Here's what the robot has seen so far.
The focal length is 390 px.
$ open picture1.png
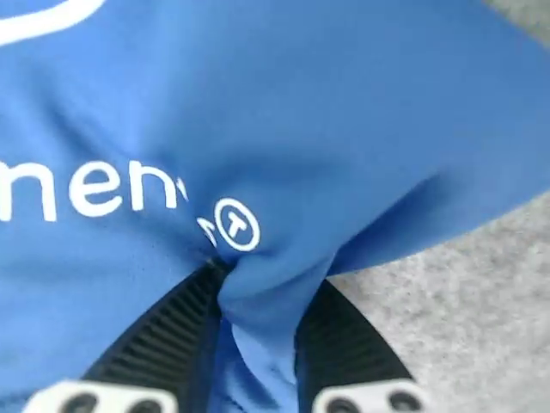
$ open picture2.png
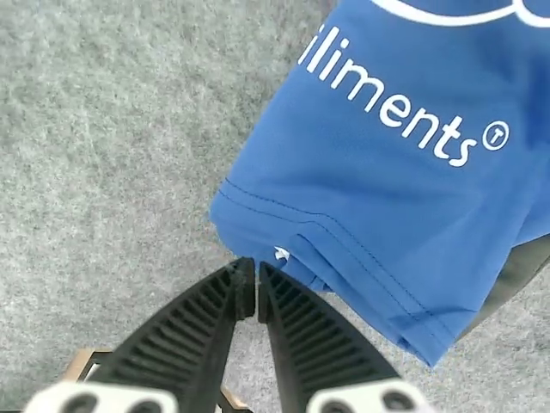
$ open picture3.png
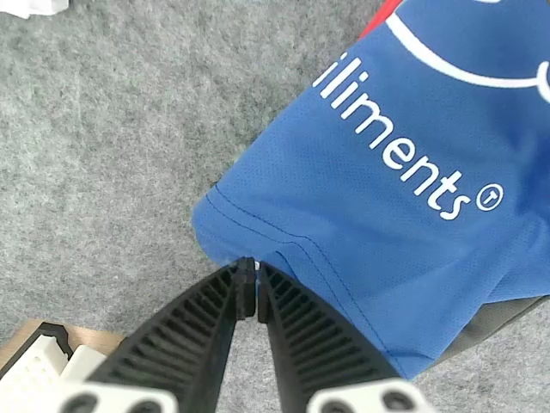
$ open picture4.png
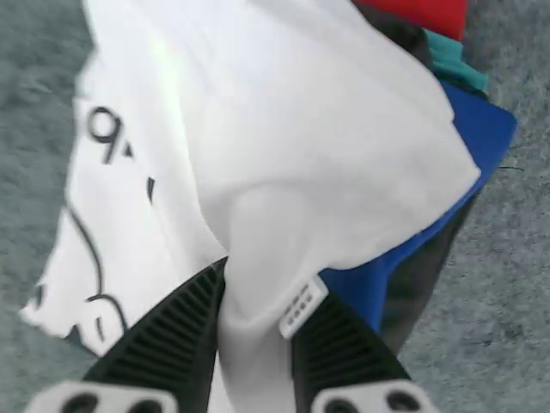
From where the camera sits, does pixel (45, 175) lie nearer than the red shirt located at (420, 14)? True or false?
false
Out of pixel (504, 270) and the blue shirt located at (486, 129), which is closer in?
the blue shirt located at (486, 129)
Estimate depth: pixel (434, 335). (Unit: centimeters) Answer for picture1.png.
15.0 cm
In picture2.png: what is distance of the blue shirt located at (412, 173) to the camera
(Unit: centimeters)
17.2 cm
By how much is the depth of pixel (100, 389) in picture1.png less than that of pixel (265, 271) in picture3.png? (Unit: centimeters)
5.4 cm
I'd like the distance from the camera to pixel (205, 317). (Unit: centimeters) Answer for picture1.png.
10.2 cm
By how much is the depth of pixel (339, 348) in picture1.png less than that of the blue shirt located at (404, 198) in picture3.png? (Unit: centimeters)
7.7 cm
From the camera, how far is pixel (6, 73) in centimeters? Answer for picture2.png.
21.2 cm
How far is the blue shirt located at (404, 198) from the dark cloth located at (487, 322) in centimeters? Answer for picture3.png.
8.6 cm
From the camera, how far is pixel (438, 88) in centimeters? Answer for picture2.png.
16.0 cm
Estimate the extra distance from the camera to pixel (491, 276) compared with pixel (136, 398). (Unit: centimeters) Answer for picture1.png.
6.0 cm
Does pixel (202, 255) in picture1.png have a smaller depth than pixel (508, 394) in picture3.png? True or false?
true
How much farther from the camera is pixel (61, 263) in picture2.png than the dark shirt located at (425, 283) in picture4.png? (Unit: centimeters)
5.9 cm
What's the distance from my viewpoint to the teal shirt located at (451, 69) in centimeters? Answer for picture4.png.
18.5 cm
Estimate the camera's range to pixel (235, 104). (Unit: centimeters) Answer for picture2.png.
22.4 cm
